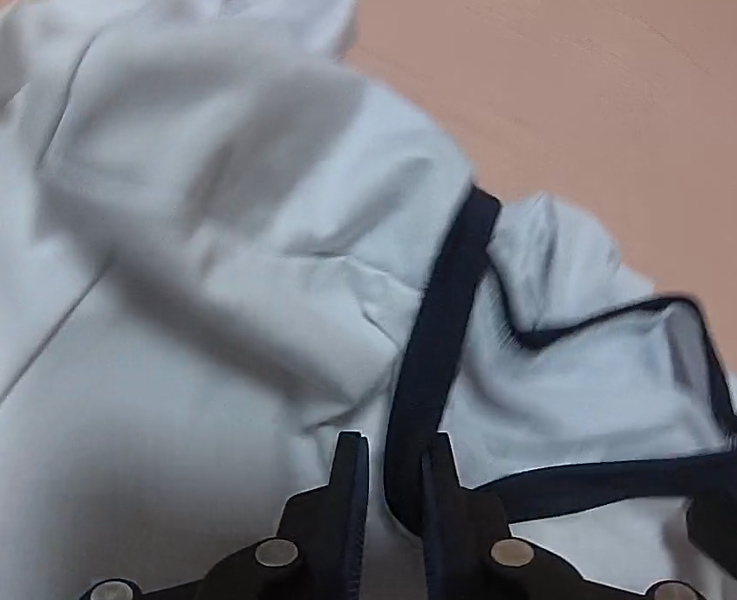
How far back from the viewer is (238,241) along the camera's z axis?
0.530 feet

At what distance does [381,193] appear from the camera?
17.7 cm

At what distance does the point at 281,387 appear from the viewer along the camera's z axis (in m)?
0.16

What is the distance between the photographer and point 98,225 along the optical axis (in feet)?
0.48

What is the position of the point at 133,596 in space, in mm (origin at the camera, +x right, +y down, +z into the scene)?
(-37, 45, 68)

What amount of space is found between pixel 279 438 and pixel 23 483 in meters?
0.09

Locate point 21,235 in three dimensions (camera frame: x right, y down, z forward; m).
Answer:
(-0.112, -0.021, 0.147)

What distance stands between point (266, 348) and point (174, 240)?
41 millimetres

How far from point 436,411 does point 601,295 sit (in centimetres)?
9.5

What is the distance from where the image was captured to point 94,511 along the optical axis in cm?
13.9

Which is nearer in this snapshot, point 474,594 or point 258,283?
point 474,594

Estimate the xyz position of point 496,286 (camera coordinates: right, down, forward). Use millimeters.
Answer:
(45, -5, 186)

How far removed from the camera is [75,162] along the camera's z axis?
14.4 cm

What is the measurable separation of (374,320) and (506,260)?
0.185ft

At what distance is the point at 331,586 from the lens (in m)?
0.07

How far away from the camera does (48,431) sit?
143 millimetres

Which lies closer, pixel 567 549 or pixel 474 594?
pixel 474 594

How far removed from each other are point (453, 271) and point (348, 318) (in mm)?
39

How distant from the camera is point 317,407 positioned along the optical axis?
157 millimetres

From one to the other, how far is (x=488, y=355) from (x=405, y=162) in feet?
0.23

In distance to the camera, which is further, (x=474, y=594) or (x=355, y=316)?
(x=355, y=316)
